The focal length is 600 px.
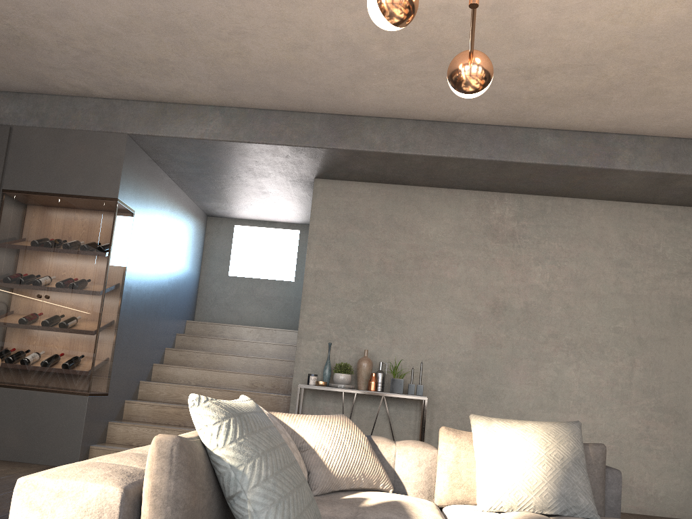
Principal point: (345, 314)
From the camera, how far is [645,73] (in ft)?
12.8

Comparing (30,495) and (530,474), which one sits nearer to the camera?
(30,495)

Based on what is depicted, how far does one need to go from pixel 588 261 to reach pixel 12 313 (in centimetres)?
498

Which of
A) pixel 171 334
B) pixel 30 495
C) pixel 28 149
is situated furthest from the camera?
pixel 171 334

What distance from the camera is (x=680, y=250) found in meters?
5.38

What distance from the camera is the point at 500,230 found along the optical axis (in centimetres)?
549

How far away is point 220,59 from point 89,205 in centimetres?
169

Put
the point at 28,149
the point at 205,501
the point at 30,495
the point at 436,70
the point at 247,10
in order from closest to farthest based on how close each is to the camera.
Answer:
the point at 30,495 < the point at 205,501 < the point at 247,10 < the point at 436,70 < the point at 28,149

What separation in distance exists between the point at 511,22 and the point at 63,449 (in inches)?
173

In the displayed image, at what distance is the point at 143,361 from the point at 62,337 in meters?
1.05

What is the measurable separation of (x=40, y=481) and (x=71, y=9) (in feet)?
11.8

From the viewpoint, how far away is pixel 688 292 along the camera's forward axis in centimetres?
533

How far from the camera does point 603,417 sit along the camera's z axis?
206 inches

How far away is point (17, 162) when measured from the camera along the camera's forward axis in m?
5.02

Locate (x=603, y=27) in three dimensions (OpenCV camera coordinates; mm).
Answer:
(1505, -1674, 3484)

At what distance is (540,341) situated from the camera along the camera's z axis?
5340mm

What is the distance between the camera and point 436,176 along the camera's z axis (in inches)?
208

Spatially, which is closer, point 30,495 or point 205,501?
point 30,495

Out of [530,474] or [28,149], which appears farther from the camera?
[28,149]

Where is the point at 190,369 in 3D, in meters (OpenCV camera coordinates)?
(-1.56, 0.55, 6.01)

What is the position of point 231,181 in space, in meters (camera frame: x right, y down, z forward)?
(-1.15, -1.33, 5.97)

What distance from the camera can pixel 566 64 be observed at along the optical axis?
12.8ft

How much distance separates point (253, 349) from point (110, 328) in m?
1.84
